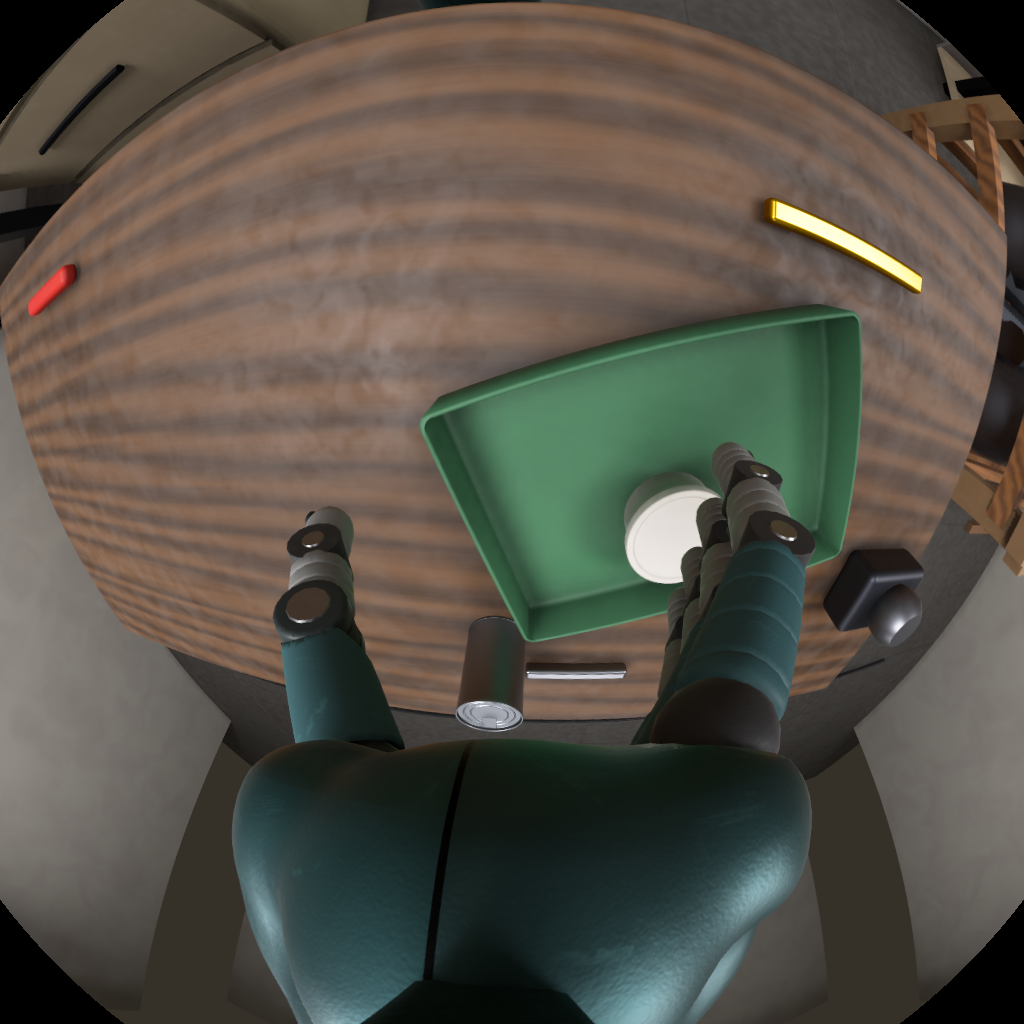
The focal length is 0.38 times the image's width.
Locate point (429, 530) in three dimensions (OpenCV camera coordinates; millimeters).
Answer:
(-78, 17, 358)

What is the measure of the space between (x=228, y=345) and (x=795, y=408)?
1.657ft

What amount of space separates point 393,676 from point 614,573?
35.1cm

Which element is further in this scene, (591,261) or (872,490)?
(872,490)

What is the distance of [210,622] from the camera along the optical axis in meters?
0.491

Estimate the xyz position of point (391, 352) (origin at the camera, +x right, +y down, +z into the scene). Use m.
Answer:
(-0.092, -0.122, 0.269)

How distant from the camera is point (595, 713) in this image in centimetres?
53.8

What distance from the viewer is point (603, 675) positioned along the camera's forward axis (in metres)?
0.447

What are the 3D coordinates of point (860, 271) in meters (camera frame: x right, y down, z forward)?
(0.303, -0.209, 0.190)

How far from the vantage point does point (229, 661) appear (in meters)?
0.555

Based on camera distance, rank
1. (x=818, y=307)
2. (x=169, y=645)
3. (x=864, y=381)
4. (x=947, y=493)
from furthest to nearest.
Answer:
(x=169, y=645), (x=947, y=493), (x=864, y=381), (x=818, y=307)

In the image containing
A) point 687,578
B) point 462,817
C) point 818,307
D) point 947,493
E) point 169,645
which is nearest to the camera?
point 462,817

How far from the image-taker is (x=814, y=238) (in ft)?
0.588

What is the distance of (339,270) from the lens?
232 mm

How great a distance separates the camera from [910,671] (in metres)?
1.953

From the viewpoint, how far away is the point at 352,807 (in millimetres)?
28

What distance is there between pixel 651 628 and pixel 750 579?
0.403 metres

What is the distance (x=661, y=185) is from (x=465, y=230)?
0.144m

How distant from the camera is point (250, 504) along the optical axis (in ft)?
1.160

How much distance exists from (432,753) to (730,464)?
114 mm

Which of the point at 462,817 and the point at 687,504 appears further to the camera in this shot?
the point at 687,504

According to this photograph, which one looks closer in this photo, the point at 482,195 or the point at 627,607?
the point at 482,195

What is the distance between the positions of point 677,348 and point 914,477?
14.90 inches
